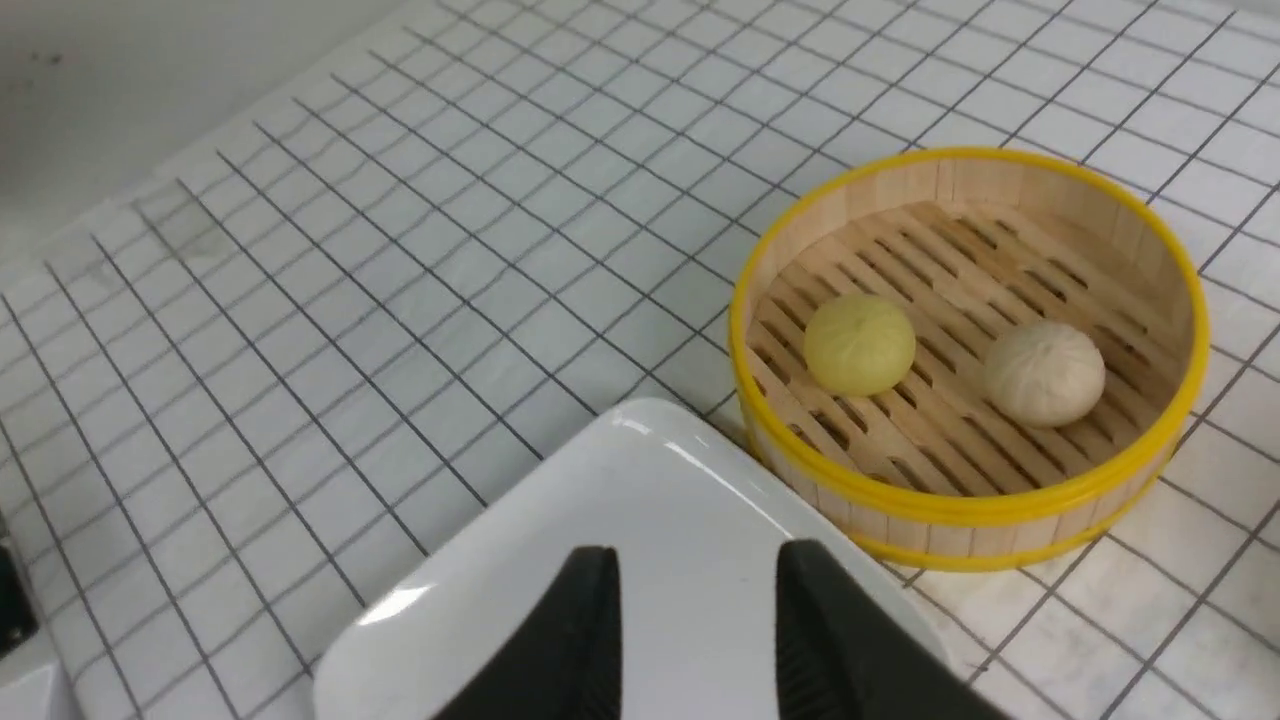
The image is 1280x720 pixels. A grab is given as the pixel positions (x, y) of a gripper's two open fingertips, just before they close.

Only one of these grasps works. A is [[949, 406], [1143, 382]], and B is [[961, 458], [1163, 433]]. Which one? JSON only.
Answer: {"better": "A", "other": "misses"}

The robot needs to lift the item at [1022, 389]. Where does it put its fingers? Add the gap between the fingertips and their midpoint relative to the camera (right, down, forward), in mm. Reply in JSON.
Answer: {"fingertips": [[960, 375], [1126, 397]], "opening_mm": 74, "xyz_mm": [184, 4, 439]}

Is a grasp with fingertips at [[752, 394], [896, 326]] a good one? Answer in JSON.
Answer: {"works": false, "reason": "blocked"}

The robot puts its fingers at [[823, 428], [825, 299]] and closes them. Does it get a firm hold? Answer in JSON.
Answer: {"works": true}

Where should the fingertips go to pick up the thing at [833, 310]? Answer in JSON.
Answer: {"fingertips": [[788, 365], [935, 349]]}

